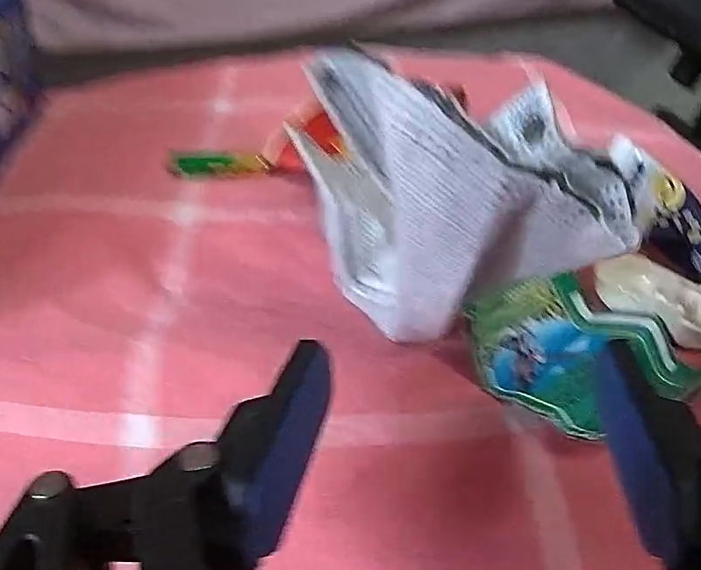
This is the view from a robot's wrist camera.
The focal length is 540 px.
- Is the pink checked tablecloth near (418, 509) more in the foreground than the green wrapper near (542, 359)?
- Yes.
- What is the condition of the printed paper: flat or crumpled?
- Crumpled and folded.
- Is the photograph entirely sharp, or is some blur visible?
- Some blur is visible.
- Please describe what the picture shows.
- A dark two-fingered gripper is positioned above a pink cloth with pale lines, on which lie a crumpled piece of printed paper and several colourful packets or wrappers.
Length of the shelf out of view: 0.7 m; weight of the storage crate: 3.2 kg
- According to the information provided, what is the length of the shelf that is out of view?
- 0.7 m
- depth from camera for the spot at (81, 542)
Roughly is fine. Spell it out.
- Sixty-nine millimetres.
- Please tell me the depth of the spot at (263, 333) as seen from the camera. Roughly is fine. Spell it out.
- One hundred sixty-nine millimetres.
